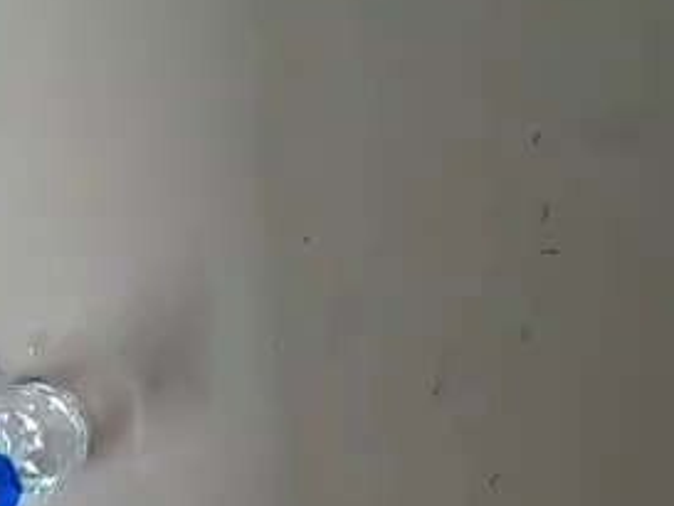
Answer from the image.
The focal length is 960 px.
The estimated distance from the dropper bottle at pixel column 1, row 465 to the point at column 117, row 174 is 16.1 centimetres.
The estimated distance from the point at column 6, row 208 to the point at column 302, row 55 is 16.4 centimetres.
The estimated distance from the point at column 201, row 393 to the point at column 443, row 201 is 15.4 centimetres.
